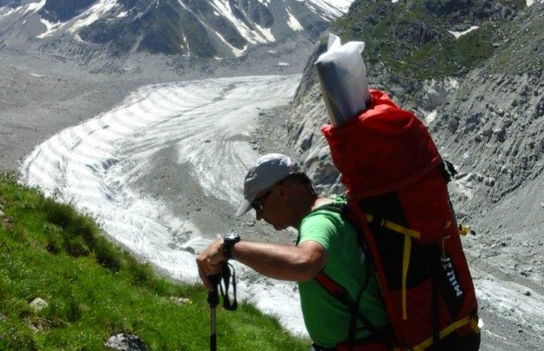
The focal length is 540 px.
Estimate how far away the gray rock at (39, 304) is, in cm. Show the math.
Edges: (32, 309), (44, 299)
True size: about 17.2 cm
Size in pixels = sqrt((44 - 32)^2 + (309 - 299)^2) = 16 px
Depth = focal length * true size / size in pixels = 540 * 17.2 / 16 = 580.5 cm
